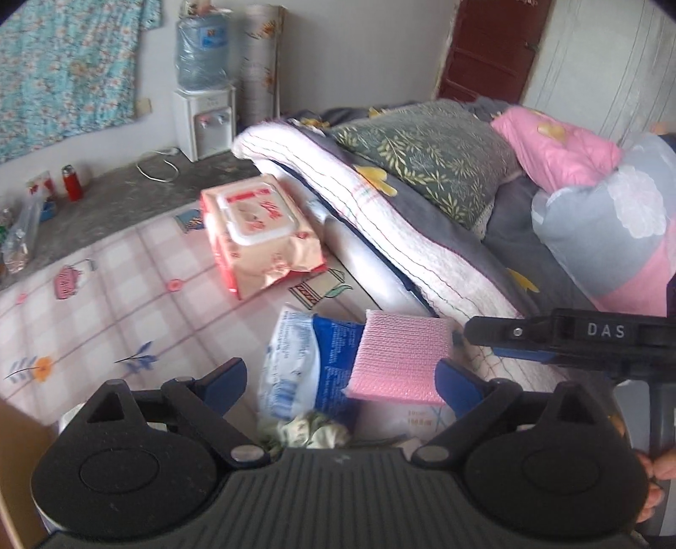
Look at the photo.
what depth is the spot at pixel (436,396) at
0.232 meters.
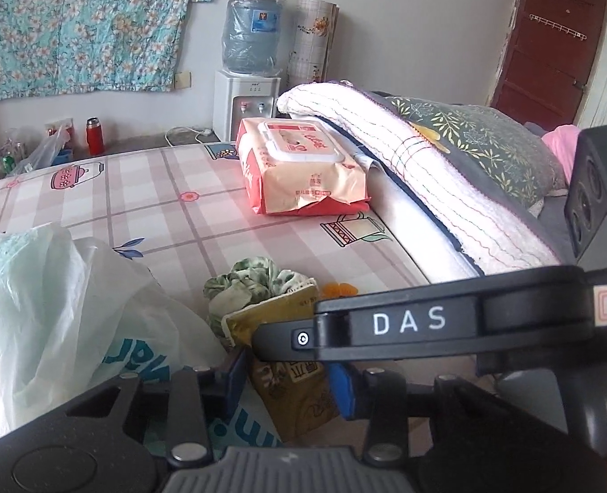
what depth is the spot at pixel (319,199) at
0.334 meters.
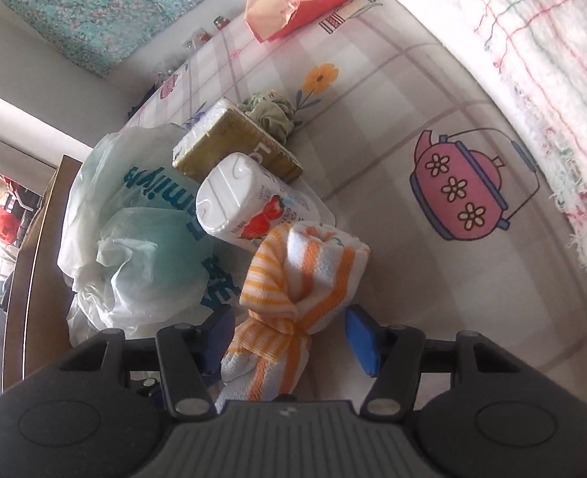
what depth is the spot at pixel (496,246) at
0.134 meters.
